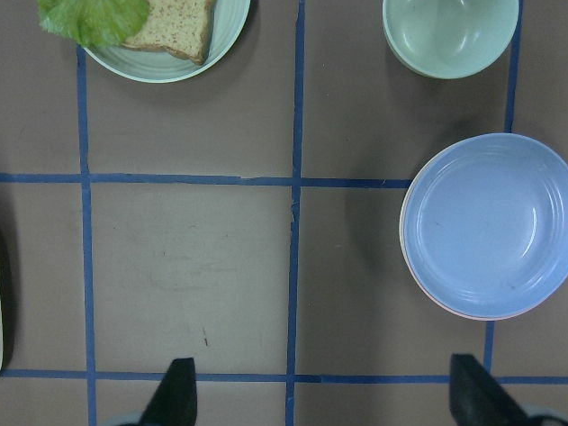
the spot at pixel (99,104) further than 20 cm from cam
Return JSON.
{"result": true}
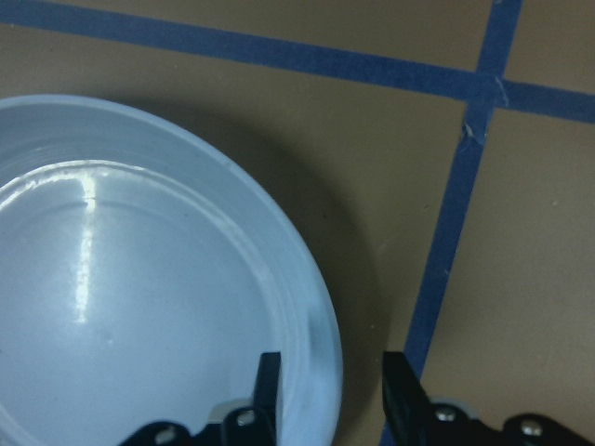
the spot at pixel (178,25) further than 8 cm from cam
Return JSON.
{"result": true}
